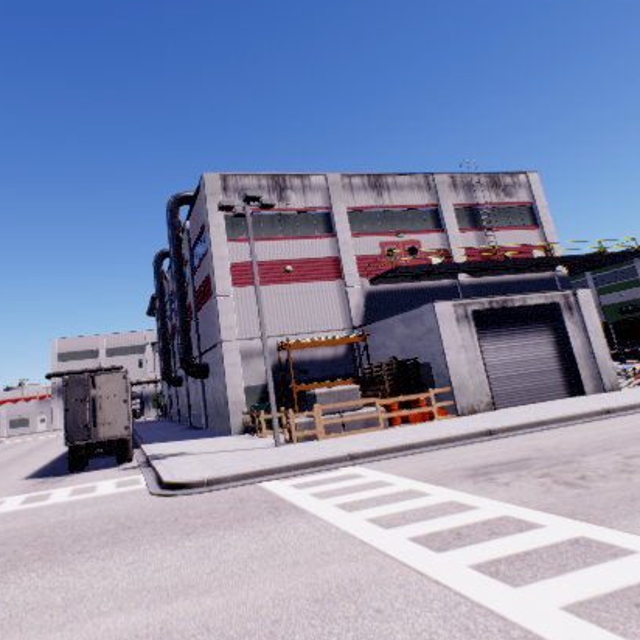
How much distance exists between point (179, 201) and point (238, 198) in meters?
6.17

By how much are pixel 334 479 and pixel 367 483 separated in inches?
48.9

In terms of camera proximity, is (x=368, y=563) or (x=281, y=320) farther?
(x=281, y=320)

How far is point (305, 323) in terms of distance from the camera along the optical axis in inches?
1158

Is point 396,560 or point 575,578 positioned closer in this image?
point 575,578

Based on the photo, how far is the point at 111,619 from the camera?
6.27 m

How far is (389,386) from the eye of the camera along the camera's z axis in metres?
24.0

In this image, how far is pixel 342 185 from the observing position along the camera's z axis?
3193 centimetres

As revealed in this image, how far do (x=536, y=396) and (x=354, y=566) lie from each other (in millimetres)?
19725

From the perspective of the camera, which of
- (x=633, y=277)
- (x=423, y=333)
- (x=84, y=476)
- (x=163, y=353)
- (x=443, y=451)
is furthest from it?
(x=633, y=277)

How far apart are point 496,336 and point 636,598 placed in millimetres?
19525

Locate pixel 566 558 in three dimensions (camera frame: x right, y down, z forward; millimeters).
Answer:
(2907, 2817, 6994)

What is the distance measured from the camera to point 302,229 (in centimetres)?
3046

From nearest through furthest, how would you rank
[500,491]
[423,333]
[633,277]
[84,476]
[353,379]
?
[500,491] → [84,476] → [423,333] → [353,379] → [633,277]

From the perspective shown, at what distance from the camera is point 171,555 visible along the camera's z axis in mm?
8522

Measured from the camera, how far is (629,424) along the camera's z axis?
56.2 ft

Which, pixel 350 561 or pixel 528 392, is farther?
pixel 528 392

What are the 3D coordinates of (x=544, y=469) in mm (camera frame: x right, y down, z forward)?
(4711, 3109, 12076)

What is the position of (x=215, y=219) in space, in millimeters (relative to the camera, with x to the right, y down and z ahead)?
(-6198, -5903, 28049)

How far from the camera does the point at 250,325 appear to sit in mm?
28130

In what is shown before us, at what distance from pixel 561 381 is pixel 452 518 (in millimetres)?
18622

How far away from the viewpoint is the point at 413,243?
33172 mm

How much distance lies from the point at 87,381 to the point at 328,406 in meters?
10.1
